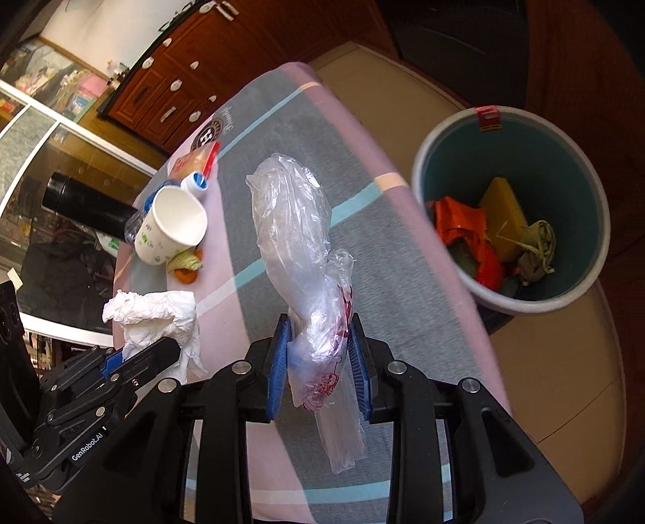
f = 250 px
Input: The surface at (232, 215) and the plastic bag at (298, 241): which of them is farther from the lens?
Output: The surface at (232, 215).
Input: Using depth, how far is the table at (404, 257) from the plastic bag at (298, 241)?
Output: 9.2 cm.
Input: Looking at this photo, what's the depth of the surface at (415, 388)?
Output: 6.4 cm.
Input: Which is nearer to the camera, would you say: the surface at (389, 448) or the surface at (510, 147)?
Output: The surface at (389, 448).
Input: Which is further off, the surface at (177, 199) or the table at (404, 257)?
Output: The surface at (177, 199).
Input: How far off is the surface at (341, 115) from whoever took this picture?
Output: 22.7 cm.
Input: Where along the depth axis is the surface at (398, 382), counting from the camera?
Output: 6.9 cm.
